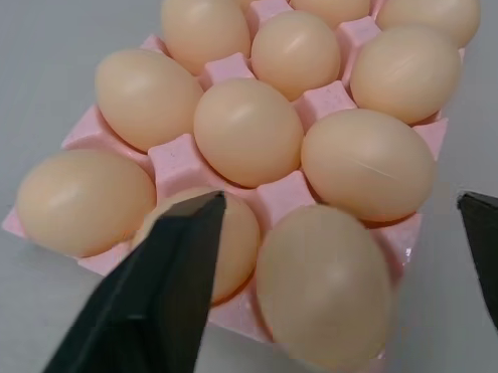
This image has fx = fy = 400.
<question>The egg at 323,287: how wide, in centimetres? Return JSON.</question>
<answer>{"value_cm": 3.6}</answer>
